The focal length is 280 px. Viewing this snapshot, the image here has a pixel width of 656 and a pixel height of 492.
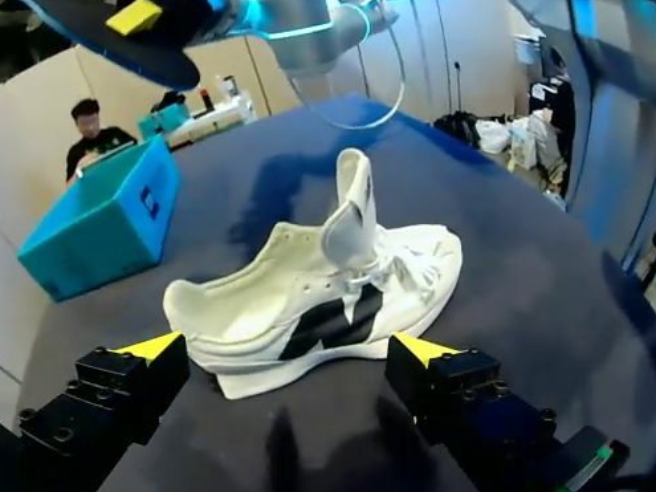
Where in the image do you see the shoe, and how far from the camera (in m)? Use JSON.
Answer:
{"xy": [318, 296], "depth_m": 0.197}

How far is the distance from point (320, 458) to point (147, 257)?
39.0 cm

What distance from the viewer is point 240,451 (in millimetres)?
194

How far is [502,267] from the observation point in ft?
0.965

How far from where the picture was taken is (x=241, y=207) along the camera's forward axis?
490mm

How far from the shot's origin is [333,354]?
0.242 m

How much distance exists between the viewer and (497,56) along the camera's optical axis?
1818 mm

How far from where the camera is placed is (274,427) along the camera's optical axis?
0.211m

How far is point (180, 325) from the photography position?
0.179 m

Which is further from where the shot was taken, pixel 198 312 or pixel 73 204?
pixel 73 204

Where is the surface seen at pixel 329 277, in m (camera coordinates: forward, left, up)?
(0.199, -0.001, -0.023)

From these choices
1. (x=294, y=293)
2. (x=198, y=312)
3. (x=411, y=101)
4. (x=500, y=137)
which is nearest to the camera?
(x=294, y=293)

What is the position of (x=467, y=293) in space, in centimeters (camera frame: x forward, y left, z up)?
(28.2, -15.6, -5.4)

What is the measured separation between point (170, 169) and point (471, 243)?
2.184 ft

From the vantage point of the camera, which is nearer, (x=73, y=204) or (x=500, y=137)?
(x=73, y=204)

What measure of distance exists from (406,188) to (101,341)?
53.6 cm

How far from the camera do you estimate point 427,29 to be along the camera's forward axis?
5.497 ft

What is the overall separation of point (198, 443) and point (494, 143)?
2479 millimetres
